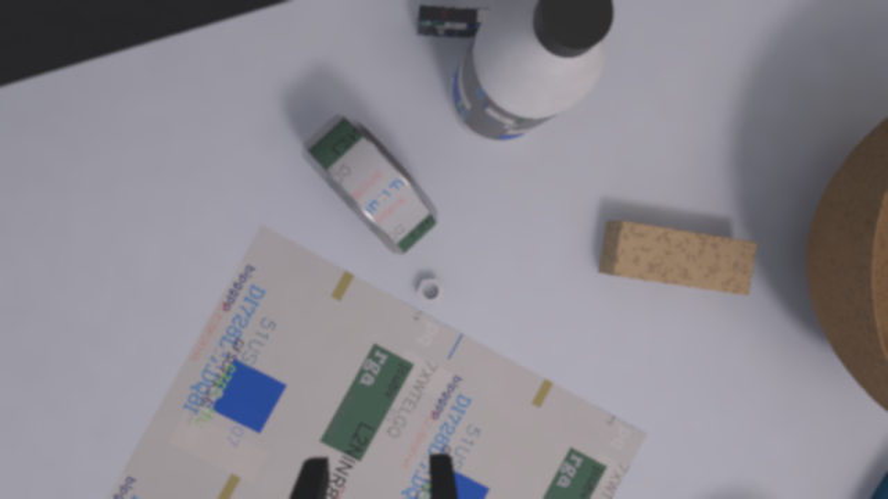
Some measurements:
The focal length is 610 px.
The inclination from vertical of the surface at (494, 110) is 0 deg.
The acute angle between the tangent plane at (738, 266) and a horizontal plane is 0 deg.
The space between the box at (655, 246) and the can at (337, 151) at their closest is 4.7 in.
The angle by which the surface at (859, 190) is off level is 81 deg.
